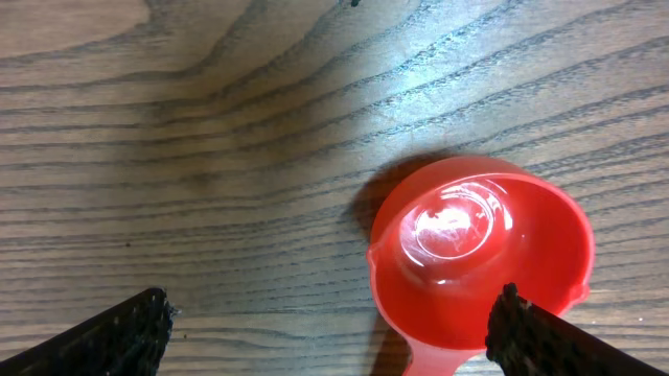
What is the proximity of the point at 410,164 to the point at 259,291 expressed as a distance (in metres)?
0.079

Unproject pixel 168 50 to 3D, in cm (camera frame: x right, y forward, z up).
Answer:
(-5.7, 11.5, 4.7)

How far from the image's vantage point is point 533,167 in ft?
0.405

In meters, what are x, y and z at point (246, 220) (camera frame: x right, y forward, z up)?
(-0.035, 0.131, -0.012)

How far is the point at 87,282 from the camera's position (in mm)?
140

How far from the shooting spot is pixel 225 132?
12.2 centimetres

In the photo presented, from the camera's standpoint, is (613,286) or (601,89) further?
(613,286)

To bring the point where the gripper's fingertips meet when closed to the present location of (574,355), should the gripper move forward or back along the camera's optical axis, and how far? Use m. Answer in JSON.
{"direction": "back", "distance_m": 0.031}

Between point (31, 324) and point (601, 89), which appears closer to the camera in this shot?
point (601, 89)

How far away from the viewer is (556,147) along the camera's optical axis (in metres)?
0.122

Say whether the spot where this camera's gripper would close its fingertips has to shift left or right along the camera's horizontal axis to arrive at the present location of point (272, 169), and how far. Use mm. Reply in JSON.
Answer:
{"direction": "left", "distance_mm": 22}

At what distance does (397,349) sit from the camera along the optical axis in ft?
0.480

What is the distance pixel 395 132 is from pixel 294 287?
0.242 feet

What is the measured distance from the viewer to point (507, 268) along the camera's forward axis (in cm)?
12.6

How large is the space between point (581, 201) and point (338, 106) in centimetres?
9.8

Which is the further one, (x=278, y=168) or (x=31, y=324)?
(x=31, y=324)

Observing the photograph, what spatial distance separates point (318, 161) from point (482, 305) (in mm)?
81

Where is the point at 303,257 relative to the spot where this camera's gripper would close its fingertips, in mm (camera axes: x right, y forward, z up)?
(-12, 40, 6)

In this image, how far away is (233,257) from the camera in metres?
0.135

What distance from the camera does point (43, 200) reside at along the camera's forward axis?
0.130m

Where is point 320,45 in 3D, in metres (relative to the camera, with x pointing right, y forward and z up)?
(-0.005, 0.114, 0.048)

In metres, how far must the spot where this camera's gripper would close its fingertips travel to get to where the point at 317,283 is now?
0.044

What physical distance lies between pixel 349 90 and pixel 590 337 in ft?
0.306

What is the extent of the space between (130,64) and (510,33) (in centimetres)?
12.9

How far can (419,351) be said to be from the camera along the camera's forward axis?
0.115 meters
